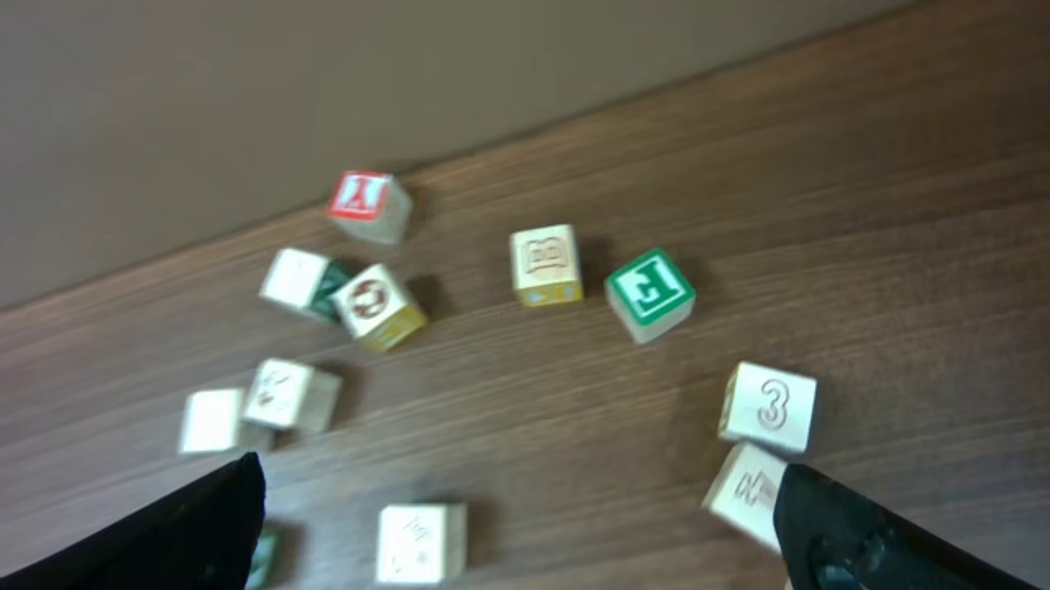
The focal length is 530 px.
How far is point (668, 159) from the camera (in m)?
0.304
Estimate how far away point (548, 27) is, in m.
0.264
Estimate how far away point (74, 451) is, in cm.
31.8
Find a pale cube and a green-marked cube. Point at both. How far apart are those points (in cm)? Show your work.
Pale cube: pixel (771, 395), depth ≈ 22.1 cm
Green-marked cube: pixel (650, 294), depth ≈ 24.6 cm
Offset across the image ≈ 6.2 cm
Depth offset = 24.6 - 22.1 = 2.5 cm
Total distance = √(offset across the image² + depth offset²) = √(6.2² + 2.5²) = 6.7 cm
